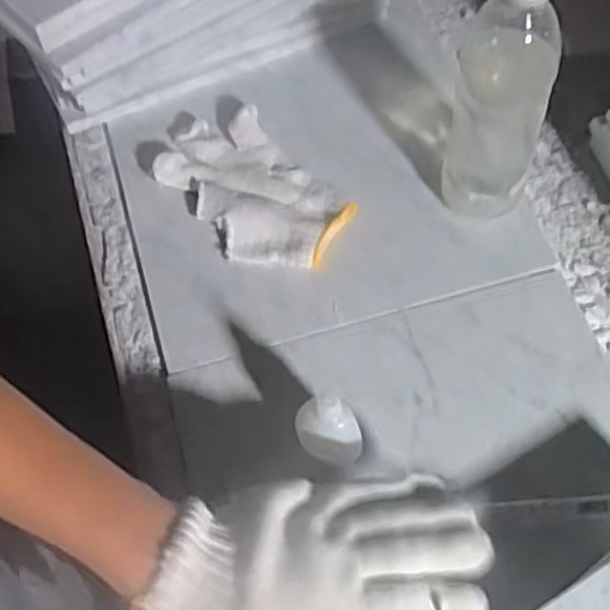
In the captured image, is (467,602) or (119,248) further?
(119,248)

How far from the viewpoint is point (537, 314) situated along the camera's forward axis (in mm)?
560

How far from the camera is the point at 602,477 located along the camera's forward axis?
1.587 feet

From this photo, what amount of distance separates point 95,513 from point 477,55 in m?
0.386

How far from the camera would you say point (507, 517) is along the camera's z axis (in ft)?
1.528

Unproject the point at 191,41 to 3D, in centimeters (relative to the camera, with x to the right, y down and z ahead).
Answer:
(-9.1, -21.3, 64.6)

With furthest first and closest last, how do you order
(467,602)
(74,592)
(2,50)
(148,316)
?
1. (2,50)
2. (148,316)
3. (74,592)
4. (467,602)

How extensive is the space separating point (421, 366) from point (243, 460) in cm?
14.1

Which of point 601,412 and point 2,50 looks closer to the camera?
point 601,412

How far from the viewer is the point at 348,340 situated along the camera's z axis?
0.552 metres

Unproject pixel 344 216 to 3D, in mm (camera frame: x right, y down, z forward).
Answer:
(31, -68, 596)

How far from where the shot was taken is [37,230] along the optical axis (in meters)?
1.629

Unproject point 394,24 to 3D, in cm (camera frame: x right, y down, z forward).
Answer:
(8.5, -26.0, 72.7)

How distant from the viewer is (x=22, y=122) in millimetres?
1585

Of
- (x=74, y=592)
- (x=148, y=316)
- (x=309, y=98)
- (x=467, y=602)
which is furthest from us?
(x=309, y=98)

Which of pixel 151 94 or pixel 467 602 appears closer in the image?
pixel 467 602

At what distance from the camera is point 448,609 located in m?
0.367

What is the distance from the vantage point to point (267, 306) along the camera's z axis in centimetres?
56.8

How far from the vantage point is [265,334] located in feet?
1.823

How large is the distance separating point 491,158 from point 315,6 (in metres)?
0.253

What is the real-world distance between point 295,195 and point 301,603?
340 mm

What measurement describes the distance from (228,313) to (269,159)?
0.143m

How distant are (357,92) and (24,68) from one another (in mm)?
1098
